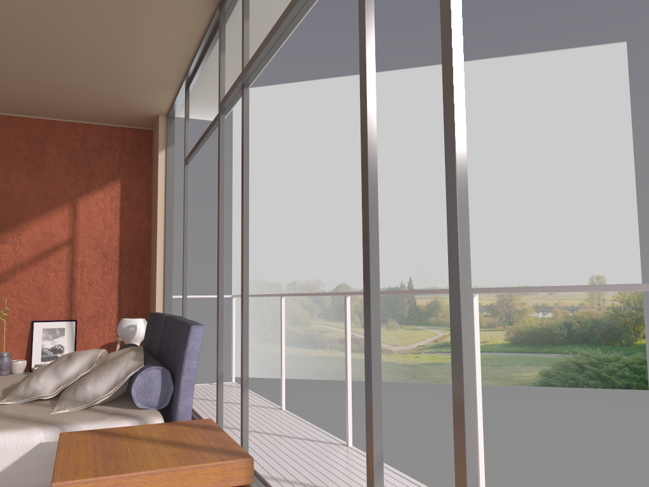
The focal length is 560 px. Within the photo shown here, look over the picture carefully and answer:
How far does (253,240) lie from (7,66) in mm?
19394

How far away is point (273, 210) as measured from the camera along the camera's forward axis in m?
24.3

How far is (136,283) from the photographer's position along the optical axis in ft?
22.2

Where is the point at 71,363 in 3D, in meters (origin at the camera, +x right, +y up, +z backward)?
(-1.27, -0.60, -2.82)

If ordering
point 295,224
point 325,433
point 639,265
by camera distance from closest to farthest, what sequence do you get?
1. point 325,433
2. point 639,265
3. point 295,224

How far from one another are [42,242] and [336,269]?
1729 cm

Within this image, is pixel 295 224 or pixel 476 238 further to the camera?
pixel 295 224

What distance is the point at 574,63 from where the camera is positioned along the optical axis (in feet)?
70.0

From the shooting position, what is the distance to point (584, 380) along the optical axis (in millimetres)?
20282

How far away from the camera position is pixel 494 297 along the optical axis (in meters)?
21.4

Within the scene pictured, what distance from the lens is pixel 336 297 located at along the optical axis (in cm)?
2315

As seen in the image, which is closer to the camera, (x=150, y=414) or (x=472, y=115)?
(x=150, y=414)

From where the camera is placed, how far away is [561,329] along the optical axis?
20.6 metres

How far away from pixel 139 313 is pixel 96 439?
4.98m

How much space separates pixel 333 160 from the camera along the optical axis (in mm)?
23711

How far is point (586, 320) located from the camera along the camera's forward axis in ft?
67.0

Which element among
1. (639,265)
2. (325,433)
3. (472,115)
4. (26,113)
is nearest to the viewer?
(325,433)

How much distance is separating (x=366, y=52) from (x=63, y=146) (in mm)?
5693

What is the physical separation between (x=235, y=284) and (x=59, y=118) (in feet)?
59.8

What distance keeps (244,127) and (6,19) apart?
7.42 feet

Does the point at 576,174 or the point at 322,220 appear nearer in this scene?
the point at 576,174

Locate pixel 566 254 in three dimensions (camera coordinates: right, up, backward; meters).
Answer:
(8.96, -0.41, -20.82)

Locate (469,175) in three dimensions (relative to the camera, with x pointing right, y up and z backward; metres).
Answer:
(5.69, 2.68, -22.08)
